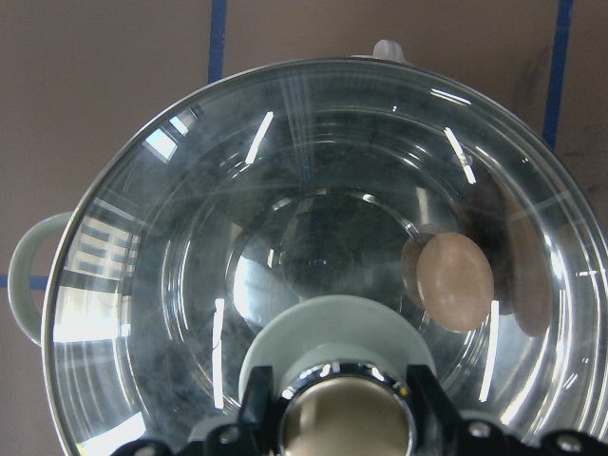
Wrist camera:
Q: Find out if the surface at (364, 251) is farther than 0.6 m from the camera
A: nope
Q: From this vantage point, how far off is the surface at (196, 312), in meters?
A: about 0.23 m
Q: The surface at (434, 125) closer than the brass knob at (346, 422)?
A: nope
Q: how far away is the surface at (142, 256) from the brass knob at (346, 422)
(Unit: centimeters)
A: about 13 cm
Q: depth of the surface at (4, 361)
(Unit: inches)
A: about 13 in
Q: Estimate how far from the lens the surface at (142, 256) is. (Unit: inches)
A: about 8 in
